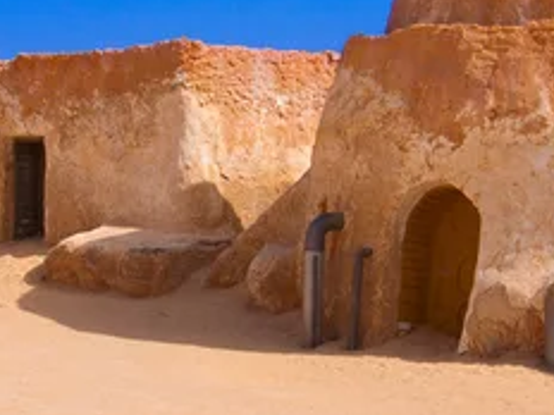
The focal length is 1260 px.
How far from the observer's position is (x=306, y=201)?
11667 mm

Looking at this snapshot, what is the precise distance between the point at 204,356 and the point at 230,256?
2896mm

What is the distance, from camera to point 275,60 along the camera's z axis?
15.1 meters

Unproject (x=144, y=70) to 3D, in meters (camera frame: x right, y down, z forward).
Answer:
(-1.53, -1.58, 14.51)

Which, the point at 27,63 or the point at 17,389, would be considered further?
the point at 27,63

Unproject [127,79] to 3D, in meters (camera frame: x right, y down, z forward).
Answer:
(-1.74, -1.49, 14.67)

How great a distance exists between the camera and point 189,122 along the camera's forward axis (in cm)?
1406

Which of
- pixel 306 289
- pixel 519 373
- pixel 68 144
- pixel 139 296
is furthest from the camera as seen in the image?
pixel 68 144

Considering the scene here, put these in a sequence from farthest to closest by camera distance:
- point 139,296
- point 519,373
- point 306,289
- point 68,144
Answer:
point 68,144
point 139,296
point 306,289
point 519,373

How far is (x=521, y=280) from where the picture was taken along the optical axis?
9112mm

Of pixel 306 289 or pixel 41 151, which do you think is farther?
pixel 41 151

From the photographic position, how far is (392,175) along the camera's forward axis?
10.1 meters

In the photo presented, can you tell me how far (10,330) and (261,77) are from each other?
488 cm

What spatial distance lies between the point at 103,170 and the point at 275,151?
2050 mm

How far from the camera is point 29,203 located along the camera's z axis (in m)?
16.1

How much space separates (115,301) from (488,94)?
488cm

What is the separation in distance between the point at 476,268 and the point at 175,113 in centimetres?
558

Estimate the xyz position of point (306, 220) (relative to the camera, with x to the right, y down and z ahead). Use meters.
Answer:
(0.27, 0.12, 11.52)

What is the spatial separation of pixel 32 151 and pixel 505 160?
8.34 m

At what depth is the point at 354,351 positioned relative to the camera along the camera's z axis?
396 inches

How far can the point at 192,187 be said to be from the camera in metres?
14.1

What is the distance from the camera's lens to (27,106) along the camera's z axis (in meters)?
15.5

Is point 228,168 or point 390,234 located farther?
point 228,168
